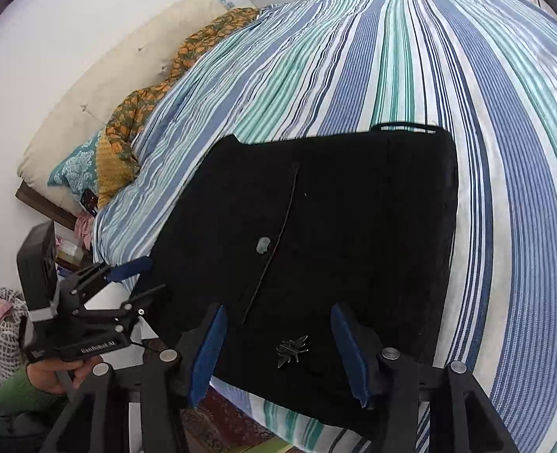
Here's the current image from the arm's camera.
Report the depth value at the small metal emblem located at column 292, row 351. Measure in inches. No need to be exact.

The small metal emblem located at column 292, row 351 sits about 5 in away.

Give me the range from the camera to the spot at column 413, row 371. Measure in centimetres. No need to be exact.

Roughly 6 cm from the viewpoint.

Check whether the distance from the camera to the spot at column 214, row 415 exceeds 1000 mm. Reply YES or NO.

NO

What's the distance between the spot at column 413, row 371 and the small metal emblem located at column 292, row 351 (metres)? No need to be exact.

I'd say 0.08 m.

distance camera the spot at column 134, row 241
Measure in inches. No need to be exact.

It's 15 in away.

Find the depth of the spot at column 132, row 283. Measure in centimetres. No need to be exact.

I'd estimate 28 cm.

